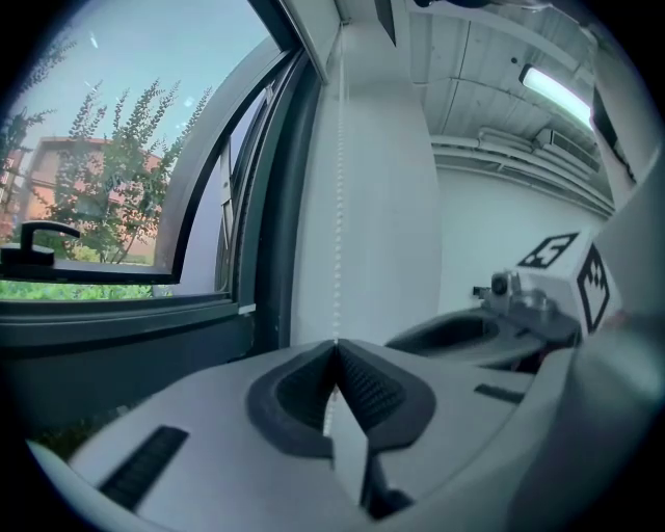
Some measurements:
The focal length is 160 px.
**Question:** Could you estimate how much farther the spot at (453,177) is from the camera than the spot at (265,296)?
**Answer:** 128.7 cm

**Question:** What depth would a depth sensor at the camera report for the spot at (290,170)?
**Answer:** 23.5 cm

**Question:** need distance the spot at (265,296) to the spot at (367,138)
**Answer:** 32.4 cm

